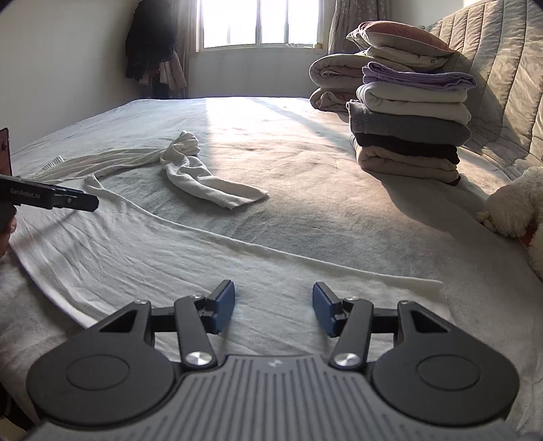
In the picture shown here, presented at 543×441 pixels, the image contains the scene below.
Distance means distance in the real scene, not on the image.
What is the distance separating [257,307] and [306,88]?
265.8cm

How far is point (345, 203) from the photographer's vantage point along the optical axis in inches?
11.32

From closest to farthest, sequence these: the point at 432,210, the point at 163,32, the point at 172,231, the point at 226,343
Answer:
1. the point at 226,343
2. the point at 172,231
3. the point at 432,210
4. the point at 163,32

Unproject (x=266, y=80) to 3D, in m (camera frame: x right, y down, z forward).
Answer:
(-0.066, -1.535, 2.357)

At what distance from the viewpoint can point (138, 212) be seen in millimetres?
259

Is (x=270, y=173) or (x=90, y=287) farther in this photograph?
(x=270, y=173)

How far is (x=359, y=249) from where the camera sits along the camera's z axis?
0.707 feet

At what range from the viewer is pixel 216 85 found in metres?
2.45

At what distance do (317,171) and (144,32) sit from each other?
2.81 meters

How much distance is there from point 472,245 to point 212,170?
366mm

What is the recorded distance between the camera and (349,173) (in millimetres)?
373

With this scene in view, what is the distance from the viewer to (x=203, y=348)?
6.2cm

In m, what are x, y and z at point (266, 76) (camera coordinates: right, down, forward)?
(-0.062, -1.572, 2.336)

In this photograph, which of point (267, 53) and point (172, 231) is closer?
point (172, 231)

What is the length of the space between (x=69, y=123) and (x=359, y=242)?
8.025ft

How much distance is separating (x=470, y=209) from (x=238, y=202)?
0.33 m

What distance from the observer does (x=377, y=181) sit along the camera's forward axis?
13.73 inches

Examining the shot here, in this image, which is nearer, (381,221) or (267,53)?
(381,221)

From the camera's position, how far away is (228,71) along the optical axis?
2358mm

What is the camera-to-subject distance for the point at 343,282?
0.579ft

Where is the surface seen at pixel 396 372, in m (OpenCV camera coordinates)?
(0.030, 0.036, 0.048)

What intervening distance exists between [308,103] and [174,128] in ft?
2.52

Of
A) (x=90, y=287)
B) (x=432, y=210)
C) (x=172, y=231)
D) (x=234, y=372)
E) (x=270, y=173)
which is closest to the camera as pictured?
(x=234, y=372)
